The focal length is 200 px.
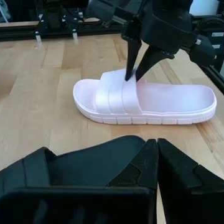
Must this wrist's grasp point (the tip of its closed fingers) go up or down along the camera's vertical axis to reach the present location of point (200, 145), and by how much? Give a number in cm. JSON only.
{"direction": "down", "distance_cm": 3.1}

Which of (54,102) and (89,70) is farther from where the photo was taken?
(89,70)

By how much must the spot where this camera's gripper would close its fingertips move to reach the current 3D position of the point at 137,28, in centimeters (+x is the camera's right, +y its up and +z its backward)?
(1.3, 13.4, -16.6)

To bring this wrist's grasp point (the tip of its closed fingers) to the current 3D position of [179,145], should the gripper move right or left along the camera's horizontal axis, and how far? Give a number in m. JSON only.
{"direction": "right", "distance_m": 0.081}

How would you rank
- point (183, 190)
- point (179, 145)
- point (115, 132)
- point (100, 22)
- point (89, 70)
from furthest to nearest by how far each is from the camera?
point (100, 22)
point (89, 70)
point (115, 132)
point (179, 145)
point (183, 190)

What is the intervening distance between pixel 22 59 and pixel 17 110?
221mm

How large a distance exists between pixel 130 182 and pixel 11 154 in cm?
29.7

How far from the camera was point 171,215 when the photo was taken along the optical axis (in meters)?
0.069

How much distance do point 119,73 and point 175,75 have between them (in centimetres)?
16.9

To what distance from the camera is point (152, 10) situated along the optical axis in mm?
222

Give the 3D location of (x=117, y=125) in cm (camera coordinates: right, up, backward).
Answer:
(1.1, -2.3, -34.1)

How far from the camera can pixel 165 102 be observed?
33.6cm

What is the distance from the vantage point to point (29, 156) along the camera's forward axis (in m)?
0.233

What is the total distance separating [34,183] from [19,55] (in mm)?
470

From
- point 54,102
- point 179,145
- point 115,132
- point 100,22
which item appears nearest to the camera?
point 179,145

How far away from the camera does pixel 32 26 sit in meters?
0.706

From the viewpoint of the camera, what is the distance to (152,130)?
0.327m

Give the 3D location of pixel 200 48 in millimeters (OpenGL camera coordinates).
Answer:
(120, 87, -263)

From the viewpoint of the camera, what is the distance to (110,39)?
24.92 inches

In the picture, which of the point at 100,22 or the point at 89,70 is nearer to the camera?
the point at 89,70

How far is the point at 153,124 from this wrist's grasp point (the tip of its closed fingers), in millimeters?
233

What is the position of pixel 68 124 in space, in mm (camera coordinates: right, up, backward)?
(-72, -22, -353)

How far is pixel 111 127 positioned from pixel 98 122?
0.97 inches

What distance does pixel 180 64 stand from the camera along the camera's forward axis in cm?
49.3

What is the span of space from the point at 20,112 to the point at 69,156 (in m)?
0.175

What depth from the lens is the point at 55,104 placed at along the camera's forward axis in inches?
15.78
